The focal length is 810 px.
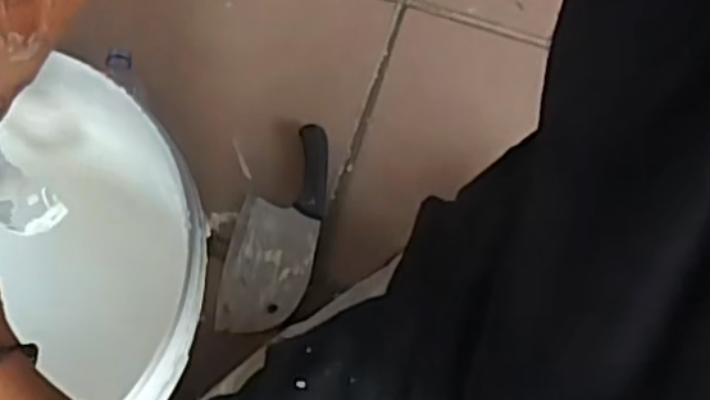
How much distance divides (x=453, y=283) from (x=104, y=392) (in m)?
0.322

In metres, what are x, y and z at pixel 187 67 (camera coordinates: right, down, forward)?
(-0.195, -0.155, 0.921)

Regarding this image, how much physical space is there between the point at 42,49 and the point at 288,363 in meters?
0.270

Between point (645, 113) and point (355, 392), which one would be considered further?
point (355, 392)

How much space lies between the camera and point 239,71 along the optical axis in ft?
3.110

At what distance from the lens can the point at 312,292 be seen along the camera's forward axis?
2.850 feet

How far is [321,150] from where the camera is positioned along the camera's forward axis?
91.4cm

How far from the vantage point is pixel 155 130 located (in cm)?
52.1

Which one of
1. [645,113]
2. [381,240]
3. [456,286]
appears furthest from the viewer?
[381,240]

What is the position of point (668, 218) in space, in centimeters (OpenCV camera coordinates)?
(9.2, 0.4, 27.6)

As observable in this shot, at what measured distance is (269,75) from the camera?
0.960 m

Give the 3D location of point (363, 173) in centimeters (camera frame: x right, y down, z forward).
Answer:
(0.6, -3.1, 92.8)

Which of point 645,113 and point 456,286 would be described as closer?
point 645,113

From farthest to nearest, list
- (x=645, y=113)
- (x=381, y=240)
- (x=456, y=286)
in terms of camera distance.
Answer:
(x=381, y=240) → (x=456, y=286) → (x=645, y=113)

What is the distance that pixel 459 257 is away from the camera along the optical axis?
499 mm

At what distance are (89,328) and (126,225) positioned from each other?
9.0 centimetres

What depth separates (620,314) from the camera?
0.305m

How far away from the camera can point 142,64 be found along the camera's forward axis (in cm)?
89.6

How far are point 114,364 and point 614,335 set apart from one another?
46.1cm

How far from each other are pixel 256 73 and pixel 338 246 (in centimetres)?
22.9

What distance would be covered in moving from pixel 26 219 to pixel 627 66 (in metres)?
0.411

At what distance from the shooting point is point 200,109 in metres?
0.914

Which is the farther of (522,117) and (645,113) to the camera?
(522,117)
